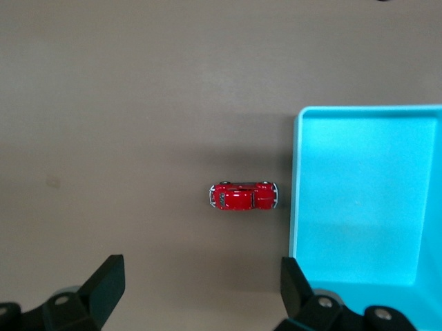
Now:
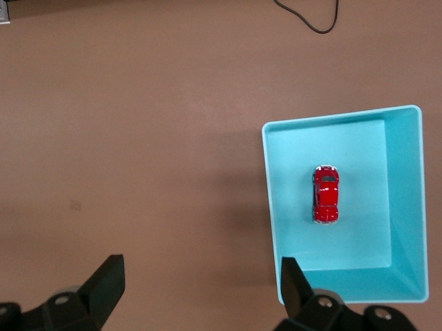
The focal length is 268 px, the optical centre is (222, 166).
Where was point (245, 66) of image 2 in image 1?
[279, 33]
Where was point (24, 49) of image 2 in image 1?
out of view
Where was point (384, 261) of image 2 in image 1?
[408, 279]
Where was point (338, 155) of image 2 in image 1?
[375, 154]
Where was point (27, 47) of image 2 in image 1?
out of view
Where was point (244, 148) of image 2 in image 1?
[265, 134]
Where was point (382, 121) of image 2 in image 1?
[435, 120]
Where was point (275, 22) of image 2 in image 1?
out of view
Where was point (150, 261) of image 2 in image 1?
[138, 254]
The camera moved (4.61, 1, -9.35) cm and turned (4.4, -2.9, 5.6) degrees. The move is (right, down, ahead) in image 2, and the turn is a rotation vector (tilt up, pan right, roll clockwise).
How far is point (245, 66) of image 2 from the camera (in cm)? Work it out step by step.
Match in image 1: (279, 33)
Lens distortion: small
With the camera's turn undone = (279, 33) rotated by (-4.4, 2.9, -5.6) degrees = (279, 51)
Parallax in x = 279 - 245 = 34 px
Pixels from centre = 279 - 222 = 57 px
Depth = (focal length × move right - pixels from centre × move ahead) / parallax = (268 × 4.61 - 57 × (-9.35)) / 34 = (1235.48 - (-532.95)) / 34 = 1768.43 / 34 = 52.0 cm
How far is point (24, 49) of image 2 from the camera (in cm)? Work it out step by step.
Match in image 1: out of view, so can't triangulate
Depth by eye ≈ 58.0 cm
